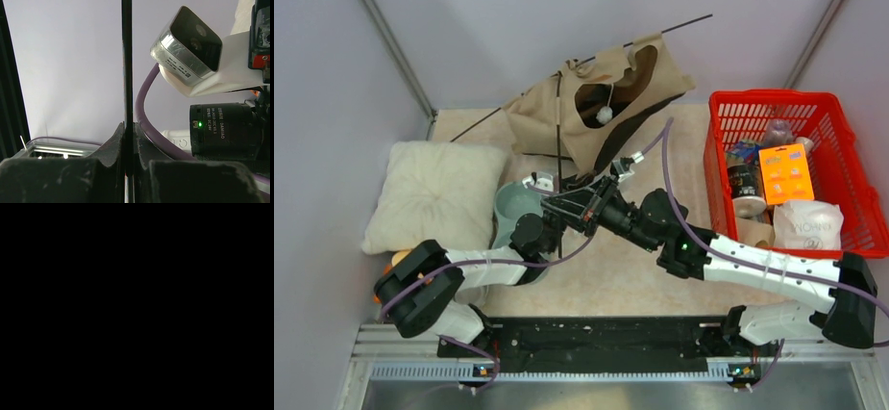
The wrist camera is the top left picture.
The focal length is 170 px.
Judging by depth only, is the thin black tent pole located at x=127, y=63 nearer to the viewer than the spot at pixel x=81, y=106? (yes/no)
Yes
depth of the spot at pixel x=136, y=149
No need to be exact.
~3 inches
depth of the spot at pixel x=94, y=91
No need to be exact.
~27 inches
